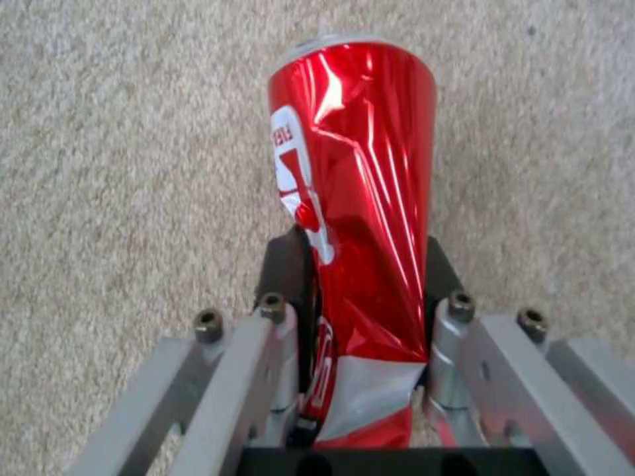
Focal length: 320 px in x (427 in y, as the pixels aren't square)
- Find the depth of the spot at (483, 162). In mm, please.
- 134 mm or so.
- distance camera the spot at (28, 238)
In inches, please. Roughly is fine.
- Depth: 6 in.
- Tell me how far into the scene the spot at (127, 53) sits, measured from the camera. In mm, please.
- 166 mm, roughly.
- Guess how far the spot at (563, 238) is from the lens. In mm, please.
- Approximately 125 mm.
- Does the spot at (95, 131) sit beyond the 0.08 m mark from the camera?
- yes
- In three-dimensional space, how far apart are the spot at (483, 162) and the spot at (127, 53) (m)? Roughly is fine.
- It's about 0.18 m.
